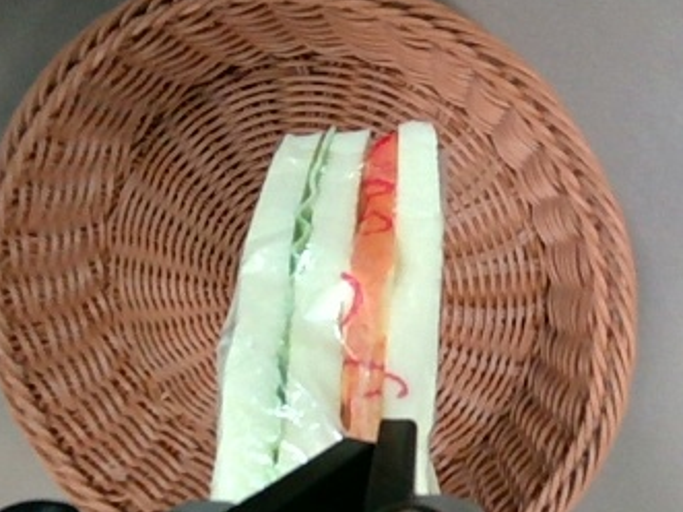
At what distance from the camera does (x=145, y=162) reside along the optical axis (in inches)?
15.69

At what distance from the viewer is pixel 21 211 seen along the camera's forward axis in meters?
0.39

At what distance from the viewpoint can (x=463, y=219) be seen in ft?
1.18

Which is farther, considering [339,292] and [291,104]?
[291,104]

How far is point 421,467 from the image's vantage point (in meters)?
0.16

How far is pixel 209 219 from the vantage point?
0.40 metres

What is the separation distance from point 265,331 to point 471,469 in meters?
0.24

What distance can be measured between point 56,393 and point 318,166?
10.43 inches

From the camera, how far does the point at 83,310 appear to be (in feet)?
1.37

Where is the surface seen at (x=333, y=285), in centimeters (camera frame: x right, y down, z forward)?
(-0.1, 0.6, 18.1)

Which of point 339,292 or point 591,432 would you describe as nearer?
point 339,292

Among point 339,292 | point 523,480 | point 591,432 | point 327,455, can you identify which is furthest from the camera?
point 523,480

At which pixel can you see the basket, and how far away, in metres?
[562, 246], 0.339 metres

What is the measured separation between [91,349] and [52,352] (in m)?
0.02

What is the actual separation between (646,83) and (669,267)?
8.7cm

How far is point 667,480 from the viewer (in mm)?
387

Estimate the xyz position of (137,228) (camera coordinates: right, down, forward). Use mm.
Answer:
(-98, -14, 410)

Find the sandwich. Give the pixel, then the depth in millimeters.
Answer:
(331, 308), 179 millimeters

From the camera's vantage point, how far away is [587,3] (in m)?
0.34
